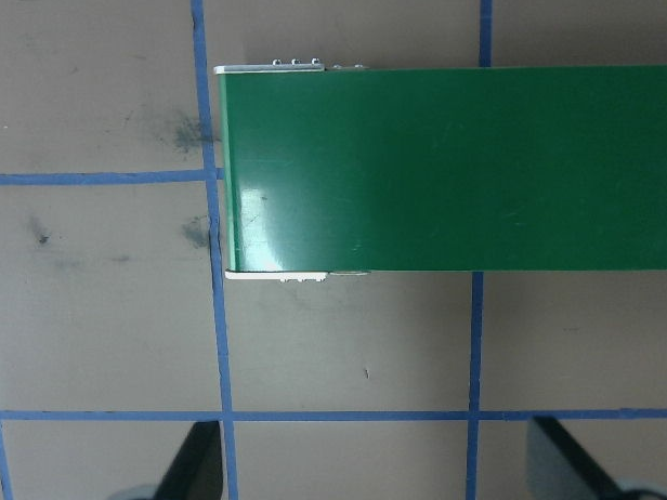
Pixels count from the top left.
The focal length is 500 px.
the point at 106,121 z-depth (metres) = 0.446
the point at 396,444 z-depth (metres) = 0.494
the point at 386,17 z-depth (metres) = 0.418
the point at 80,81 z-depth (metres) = 0.440
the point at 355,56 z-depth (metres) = 0.425
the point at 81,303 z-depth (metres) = 0.480
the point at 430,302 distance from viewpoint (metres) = 0.464
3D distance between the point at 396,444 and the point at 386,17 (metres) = 0.394
